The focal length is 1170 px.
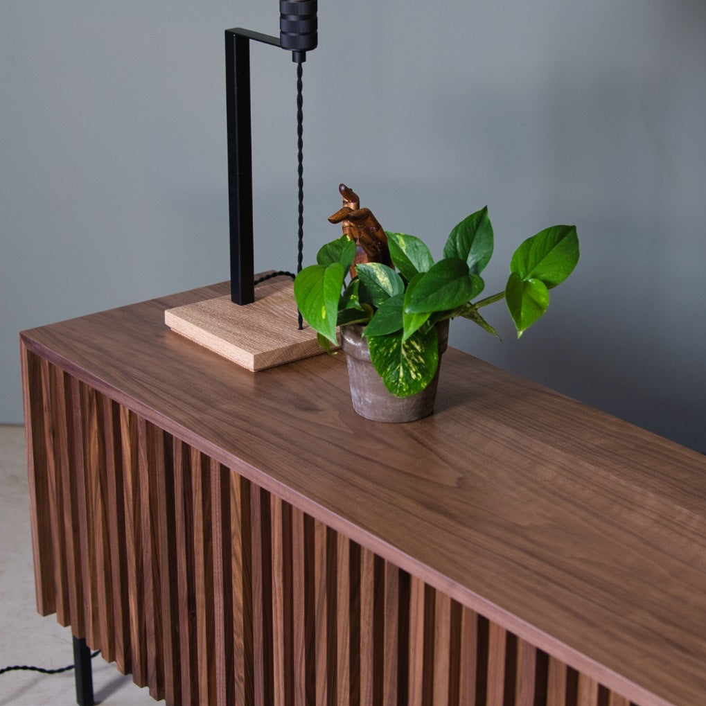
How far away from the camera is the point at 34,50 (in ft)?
9.73

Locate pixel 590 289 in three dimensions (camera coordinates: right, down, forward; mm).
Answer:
(613, -164, 3016)

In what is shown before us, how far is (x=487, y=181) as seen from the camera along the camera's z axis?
295 cm

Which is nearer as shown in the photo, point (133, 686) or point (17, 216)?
point (133, 686)

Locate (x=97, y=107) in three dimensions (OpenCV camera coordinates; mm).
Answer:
(-659, -632, 3005)

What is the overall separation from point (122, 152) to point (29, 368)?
120 cm

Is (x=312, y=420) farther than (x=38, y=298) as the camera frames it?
No

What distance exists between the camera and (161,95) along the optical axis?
2.97 meters

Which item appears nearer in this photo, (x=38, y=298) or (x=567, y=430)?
(x=567, y=430)

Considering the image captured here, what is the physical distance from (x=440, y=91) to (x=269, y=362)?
1287mm

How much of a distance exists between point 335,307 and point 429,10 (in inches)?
61.2

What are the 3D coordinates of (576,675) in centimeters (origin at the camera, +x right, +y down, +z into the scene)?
(24, 34, 123)

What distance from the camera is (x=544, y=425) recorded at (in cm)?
161

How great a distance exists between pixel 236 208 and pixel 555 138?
119cm

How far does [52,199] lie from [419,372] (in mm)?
1880

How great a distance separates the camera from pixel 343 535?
1.43 metres

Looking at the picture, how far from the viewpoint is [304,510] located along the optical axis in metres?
1.46

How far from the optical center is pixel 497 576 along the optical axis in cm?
126

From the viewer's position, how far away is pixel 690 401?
10.2ft

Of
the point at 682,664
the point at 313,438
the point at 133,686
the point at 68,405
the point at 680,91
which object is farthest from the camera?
the point at 680,91

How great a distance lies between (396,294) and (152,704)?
1223mm

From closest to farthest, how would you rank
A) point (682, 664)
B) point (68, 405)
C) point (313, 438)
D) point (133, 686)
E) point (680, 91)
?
1. point (682, 664)
2. point (313, 438)
3. point (68, 405)
4. point (133, 686)
5. point (680, 91)

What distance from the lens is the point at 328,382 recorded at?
5.80ft
